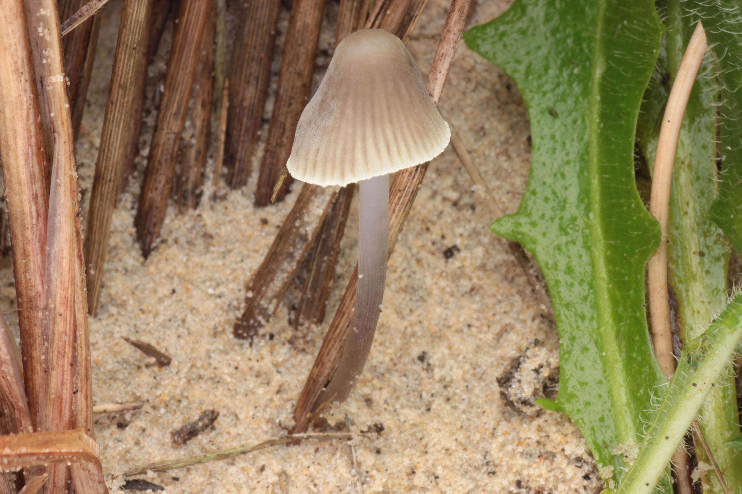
[INFO] the dry grass stem at (662, 197) observed depth (centimetres): 9.6
[INFO] the brown reed stem at (283, 259) depth estimate (centimetres): 10.4
[INFO] viewer distance to the dark plant debris at (150, 351) (centimetres): 10.0
[INFO] the point at (691, 230) depth from viewpoint (centimetres): 9.6
[INFO] the mushroom z-depth (centimetres): 7.8
